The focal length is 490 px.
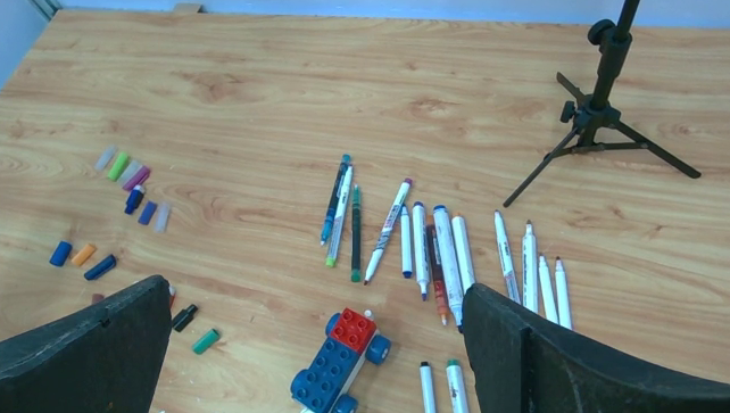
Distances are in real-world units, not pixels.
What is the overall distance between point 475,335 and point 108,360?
0.092 metres

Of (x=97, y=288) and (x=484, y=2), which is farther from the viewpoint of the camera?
(x=484, y=2)

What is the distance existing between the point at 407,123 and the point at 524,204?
174 millimetres

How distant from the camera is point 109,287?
570 mm

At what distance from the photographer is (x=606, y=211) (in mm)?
508

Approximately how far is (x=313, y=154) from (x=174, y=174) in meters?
0.192

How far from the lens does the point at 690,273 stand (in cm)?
46.3

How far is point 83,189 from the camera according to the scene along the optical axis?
65.9 cm

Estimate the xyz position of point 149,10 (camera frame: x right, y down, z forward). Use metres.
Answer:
(-0.380, -0.344, 0.851)

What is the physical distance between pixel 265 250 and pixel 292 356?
0.424 feet

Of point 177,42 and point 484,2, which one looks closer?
point 484,2

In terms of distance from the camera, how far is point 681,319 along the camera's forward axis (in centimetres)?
44.4

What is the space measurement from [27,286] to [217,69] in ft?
1.300

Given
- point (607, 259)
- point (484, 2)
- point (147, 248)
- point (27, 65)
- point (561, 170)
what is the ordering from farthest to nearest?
point (27, 65) > point (484, 2) > point (147, 248) > point (561, 170) > point (607, 259)

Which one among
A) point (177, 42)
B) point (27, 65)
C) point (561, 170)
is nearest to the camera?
point (561, 170)

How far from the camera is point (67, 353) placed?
0.284 feet

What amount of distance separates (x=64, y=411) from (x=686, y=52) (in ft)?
2.265

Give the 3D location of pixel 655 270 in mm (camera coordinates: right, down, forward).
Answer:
(272, 60, 470)

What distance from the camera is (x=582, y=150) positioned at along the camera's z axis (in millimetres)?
539

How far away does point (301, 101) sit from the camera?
66.2 cm

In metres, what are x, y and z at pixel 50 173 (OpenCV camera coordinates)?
(-0.461, -0.049, 0.687)

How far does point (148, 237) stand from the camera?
0.597 metres

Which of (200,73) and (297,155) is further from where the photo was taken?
(200,73)
